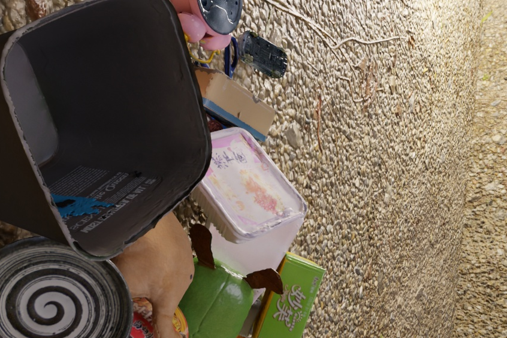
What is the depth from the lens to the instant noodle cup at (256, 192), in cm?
76.7
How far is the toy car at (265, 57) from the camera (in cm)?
97.5
